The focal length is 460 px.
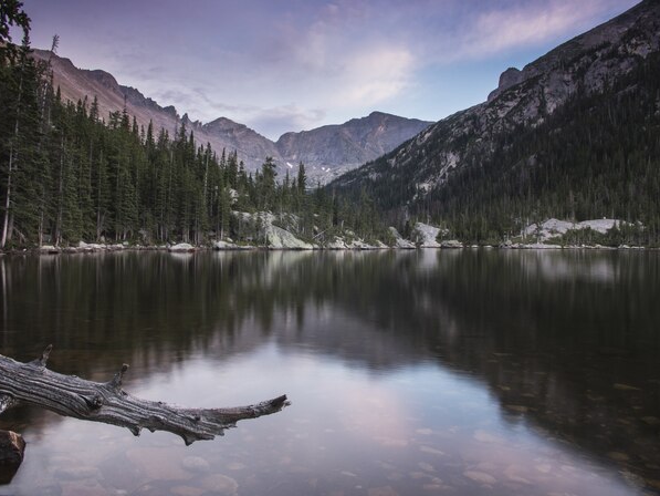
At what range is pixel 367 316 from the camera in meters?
23.5

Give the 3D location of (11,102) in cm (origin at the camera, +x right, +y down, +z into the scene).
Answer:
(-3653, -1668, 5315)

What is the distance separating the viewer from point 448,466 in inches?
293

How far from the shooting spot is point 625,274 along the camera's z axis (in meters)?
49.4

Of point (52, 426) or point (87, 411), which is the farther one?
point (52, 426)

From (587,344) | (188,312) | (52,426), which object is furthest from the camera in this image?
(188,312)

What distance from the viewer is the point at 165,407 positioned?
22.8 feet

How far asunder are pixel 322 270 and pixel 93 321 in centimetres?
3527

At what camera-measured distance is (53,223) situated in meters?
72.1

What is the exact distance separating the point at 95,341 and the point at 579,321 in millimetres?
20341

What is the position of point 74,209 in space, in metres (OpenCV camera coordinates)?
(-39.43, -5.89, 71.41)

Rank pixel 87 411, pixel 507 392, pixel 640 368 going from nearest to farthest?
pixel 87 411, pixel 507 392, pixel 640 368

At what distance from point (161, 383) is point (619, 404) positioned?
10926mm

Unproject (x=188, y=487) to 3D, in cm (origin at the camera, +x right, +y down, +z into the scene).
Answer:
(-207, 351, 675)

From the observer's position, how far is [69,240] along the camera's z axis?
2859 inches

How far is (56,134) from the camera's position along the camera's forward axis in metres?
72.6

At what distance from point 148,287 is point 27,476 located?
25.9 m

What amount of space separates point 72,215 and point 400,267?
165 ft

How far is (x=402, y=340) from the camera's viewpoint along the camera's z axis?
17.7 metres

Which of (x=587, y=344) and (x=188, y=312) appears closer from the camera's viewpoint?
(x=587, y=344)

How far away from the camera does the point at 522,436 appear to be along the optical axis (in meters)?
8.63

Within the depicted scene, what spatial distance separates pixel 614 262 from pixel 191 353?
77355 millimetres
